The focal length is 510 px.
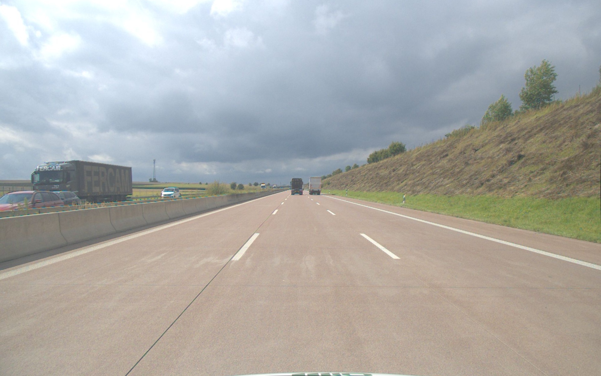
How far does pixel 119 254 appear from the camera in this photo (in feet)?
37.4

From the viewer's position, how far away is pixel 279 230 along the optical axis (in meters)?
18.0

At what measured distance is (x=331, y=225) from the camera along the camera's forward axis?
66.5 ft

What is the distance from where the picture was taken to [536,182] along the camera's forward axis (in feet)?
106

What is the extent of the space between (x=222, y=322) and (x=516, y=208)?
1081 inches

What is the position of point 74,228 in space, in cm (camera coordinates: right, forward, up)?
(-625, 1366, -113)

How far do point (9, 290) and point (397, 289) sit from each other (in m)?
5.72

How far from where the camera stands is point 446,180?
176ft

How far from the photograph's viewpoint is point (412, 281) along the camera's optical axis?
8323mm

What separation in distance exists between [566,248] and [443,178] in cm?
4347

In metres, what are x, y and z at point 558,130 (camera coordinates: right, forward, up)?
(20.66, 41.28, 4.20)

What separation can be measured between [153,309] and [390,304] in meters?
3.07

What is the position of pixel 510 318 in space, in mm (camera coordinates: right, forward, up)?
(2453, 6039, -1521)

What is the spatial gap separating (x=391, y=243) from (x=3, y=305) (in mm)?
9789

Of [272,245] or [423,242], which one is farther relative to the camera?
[423,242]

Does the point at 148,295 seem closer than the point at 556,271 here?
Yes

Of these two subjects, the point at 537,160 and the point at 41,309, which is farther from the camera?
the point at 537,160

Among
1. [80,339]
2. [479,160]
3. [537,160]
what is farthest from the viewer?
[479,160]

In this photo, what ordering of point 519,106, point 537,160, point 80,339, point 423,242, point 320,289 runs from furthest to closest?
1. point 519,106
2. point 537,160
3. point 423,242
4. point 320,289
5. point 80,339

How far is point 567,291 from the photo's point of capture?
769 cm

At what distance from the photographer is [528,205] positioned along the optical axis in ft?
95.3

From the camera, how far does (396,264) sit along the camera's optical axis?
10166mm

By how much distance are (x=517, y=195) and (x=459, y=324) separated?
28.8 meters
